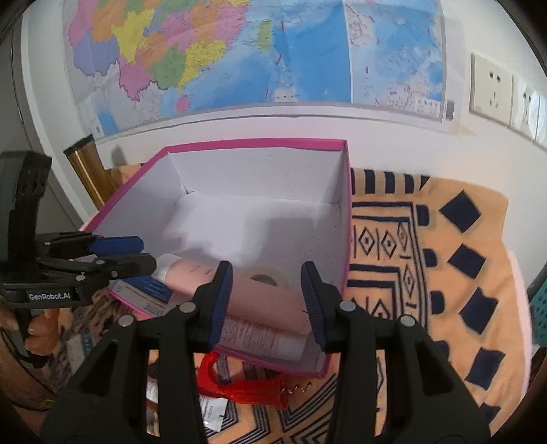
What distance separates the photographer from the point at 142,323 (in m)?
0.067

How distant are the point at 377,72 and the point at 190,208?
13.94 inches

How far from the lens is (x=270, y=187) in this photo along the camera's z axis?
1.042ft

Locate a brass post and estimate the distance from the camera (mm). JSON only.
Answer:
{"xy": [87, 164], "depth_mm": 338}

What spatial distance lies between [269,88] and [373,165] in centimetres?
18.2

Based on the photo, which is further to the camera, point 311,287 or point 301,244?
point 301,244

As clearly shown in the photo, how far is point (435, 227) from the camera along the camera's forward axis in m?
0.231

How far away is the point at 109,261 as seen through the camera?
0.120m

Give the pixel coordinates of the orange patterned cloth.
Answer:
[444,273]

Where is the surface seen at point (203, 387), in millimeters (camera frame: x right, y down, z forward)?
(-58, 162, 141)

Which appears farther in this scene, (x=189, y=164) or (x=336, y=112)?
(x=189, y=164)

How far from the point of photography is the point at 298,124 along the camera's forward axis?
0.906 feet

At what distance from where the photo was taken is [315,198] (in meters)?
0.306

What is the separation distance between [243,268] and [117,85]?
477 millimetres

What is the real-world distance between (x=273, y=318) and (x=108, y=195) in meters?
0.491

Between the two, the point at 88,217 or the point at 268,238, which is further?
the point at 88,217

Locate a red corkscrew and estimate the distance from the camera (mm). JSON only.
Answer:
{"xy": [250, 386], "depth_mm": 134}

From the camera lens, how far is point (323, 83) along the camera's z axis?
0.223 meters

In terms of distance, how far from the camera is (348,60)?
19.0 centimetres

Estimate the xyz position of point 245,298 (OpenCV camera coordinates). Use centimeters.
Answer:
(-1.6, 7.1, 16.7)
